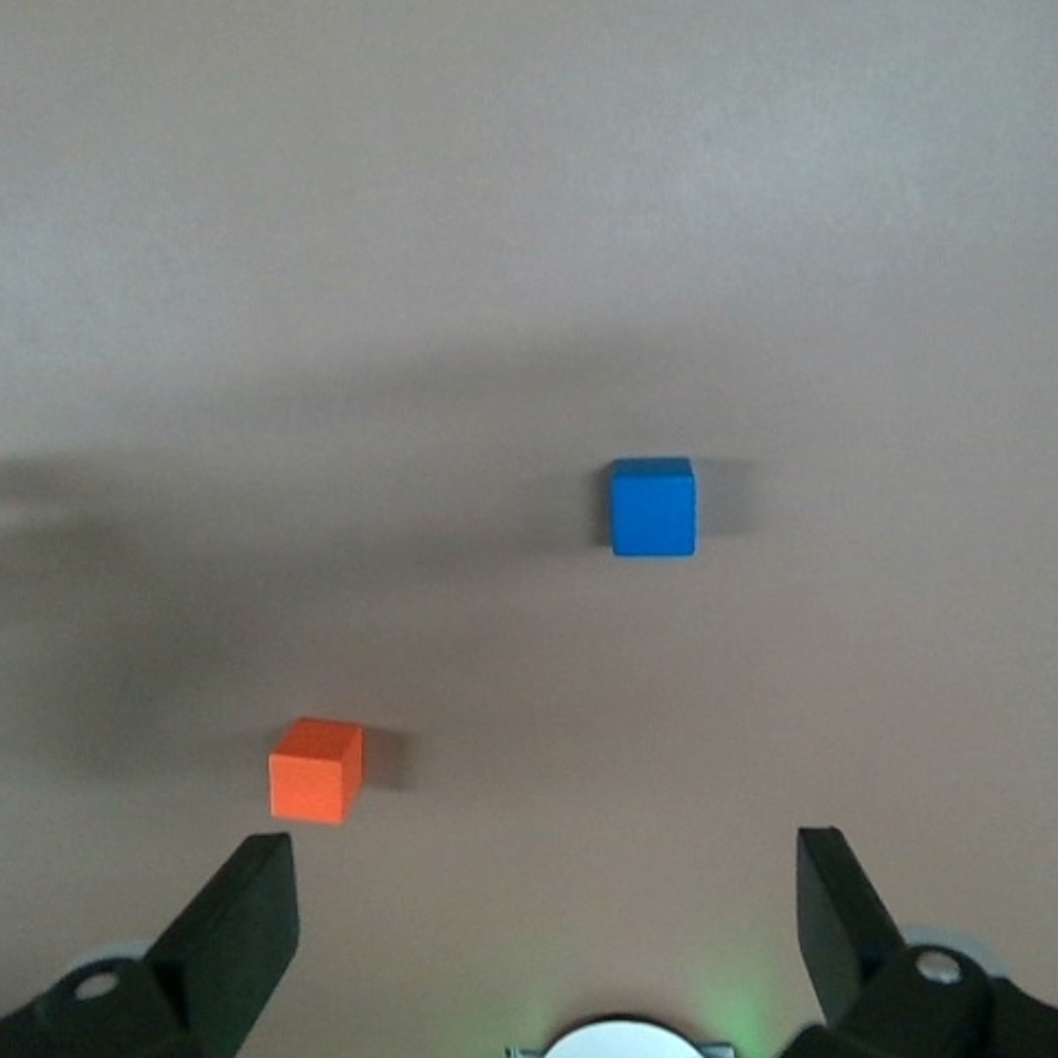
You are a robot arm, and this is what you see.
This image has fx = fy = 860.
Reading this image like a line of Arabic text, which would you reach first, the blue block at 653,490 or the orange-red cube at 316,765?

the blue block

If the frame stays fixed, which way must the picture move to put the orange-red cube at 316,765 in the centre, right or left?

right

